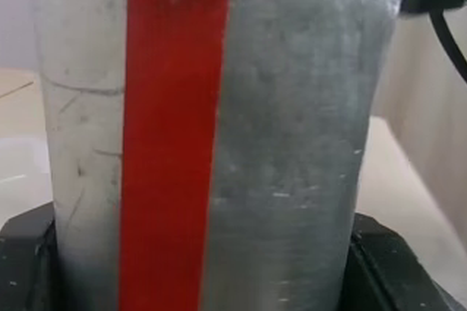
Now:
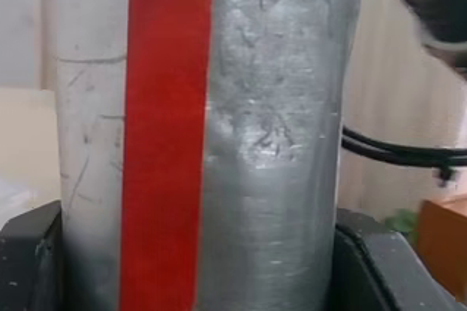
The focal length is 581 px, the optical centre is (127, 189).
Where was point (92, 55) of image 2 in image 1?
moved
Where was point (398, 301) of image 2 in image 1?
on the gripper
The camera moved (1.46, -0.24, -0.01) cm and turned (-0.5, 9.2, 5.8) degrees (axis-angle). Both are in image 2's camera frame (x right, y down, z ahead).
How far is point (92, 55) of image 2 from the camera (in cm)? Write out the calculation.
Match in image 1: it moved, so can't triangulate
Estimated depth: about 7.1 cm
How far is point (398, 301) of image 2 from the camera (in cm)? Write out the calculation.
Match in image 1: it moves with the camera, so can't triangulate
Estimated depth: about 6.7 cm
